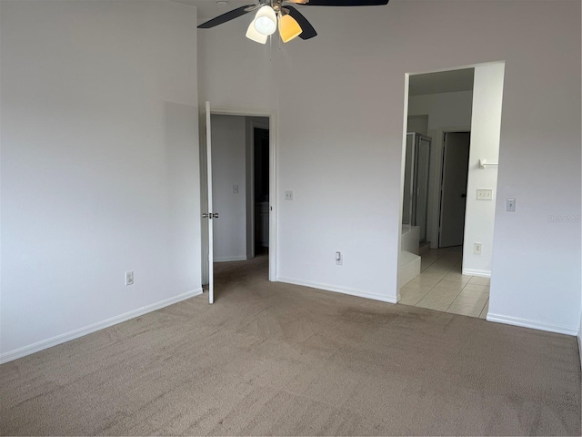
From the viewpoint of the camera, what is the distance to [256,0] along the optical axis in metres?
3.44

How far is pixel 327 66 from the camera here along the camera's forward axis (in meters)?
3.96

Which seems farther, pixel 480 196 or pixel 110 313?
pixel 480 196

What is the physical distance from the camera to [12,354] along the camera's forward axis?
2619 mm

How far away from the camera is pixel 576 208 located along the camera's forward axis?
9.74ft

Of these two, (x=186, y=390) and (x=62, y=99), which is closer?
(x=186, y=390)

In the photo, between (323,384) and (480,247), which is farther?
(480,247)

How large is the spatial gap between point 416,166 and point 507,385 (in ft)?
14.0

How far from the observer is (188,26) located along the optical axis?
367cm

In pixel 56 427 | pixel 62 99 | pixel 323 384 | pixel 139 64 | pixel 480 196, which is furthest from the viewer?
pixel 480 196

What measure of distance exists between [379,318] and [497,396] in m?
1.27

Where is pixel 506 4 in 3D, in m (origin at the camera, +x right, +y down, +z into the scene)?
(1.71, -1.69, 3.07)

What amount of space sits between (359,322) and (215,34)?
10.5 ft

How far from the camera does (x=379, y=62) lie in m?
3.68

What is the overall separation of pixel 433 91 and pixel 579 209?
12.2 ft

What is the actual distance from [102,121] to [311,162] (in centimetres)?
204

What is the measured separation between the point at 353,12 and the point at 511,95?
5.43 feet

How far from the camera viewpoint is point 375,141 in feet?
12.4

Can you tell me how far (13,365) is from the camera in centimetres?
255

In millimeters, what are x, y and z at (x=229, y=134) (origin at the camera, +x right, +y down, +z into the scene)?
(-838, -1149, 5309)

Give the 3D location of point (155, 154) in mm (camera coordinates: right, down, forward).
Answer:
(-1204, -572, 3465)

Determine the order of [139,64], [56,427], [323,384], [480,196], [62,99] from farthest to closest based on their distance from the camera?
[480,196] → [139,64] → [62,99] → [323,384] → [56,427]

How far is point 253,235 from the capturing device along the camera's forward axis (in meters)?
5.76
